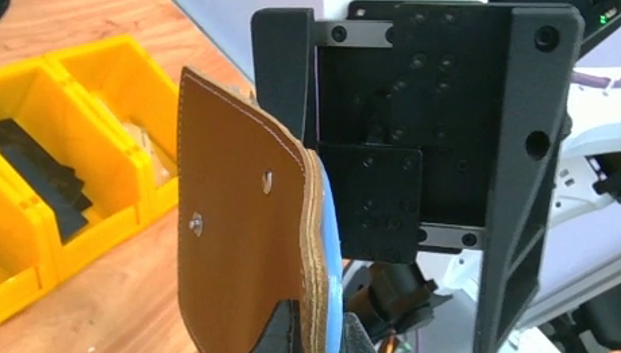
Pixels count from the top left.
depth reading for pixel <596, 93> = 39.5 centimetres.
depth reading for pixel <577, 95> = 38.6 centimetres.
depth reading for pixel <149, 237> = 60.8 centimetres.
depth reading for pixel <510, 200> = 17.6 centimetres.
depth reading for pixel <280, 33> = 20.1 centimetres.
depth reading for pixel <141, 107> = 67.7 centimetres.
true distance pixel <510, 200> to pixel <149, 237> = 49.2 centimetres.
